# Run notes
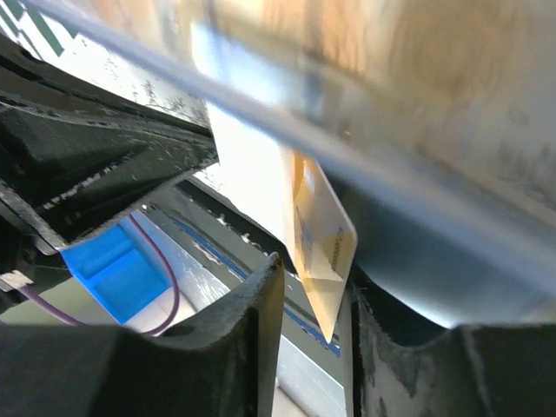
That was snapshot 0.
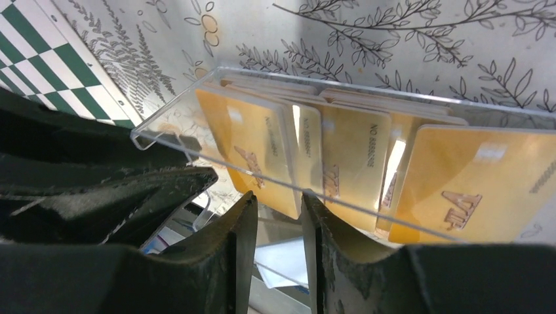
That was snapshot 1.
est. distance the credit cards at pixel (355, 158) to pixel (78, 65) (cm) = 24.6
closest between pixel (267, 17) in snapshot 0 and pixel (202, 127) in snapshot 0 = pixel (267, 17) in snapshot 0
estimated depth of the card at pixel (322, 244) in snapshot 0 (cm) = 12.9
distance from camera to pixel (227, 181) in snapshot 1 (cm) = 25.8
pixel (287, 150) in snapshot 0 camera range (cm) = 13.3
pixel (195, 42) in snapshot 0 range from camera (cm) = 15.3
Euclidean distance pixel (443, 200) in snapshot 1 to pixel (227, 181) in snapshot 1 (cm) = 17.9
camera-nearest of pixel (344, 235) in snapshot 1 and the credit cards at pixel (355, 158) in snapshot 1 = pixel (344, 235) in snapshot 1
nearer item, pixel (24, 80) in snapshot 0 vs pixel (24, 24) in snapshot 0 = pixel (24, 80) in snapshot 0
